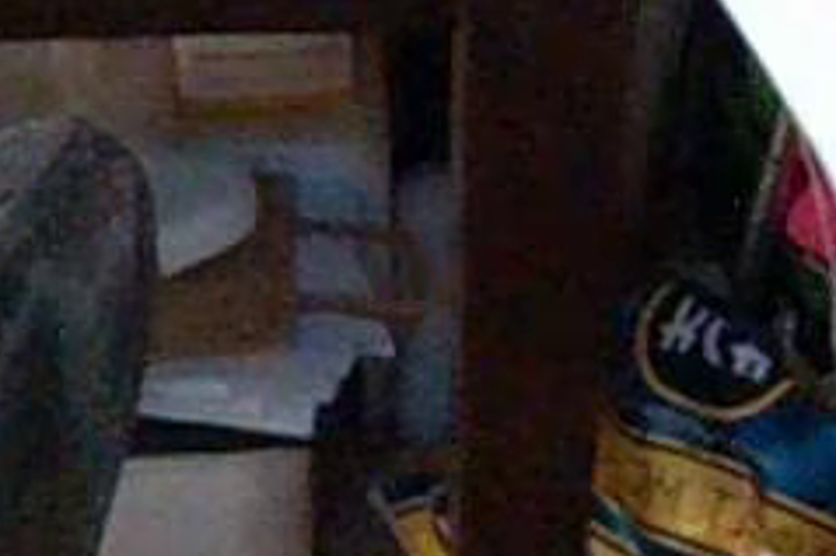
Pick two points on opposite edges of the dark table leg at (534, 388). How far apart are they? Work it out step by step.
Real span ≈ 6.1 cm
Edges: (460, 385), (607, 392)
Apparent span = √((607 − 460)² + (392 − 385)²) = 147 px
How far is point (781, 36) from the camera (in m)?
0.352
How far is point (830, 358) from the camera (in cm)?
95.1
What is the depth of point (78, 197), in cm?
9.0
